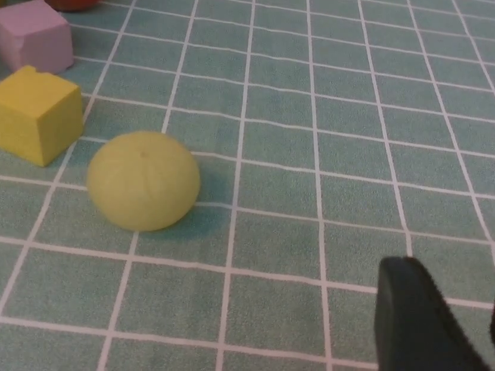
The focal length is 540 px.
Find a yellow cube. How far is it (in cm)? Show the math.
Location: (33, 102)
Endpoints: (15, 154), (51, 74)
Apparent size = √((51 − 15)² + (154 − 74)²) = 88 px
Actual size ≈ 4.8 cm
Distance = focal length × actual size ÷ apparent size = 540 × 4.8 ÷ 88 = 29.5 cm
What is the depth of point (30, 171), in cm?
29.3
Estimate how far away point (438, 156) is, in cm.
35.2
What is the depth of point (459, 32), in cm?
48.1
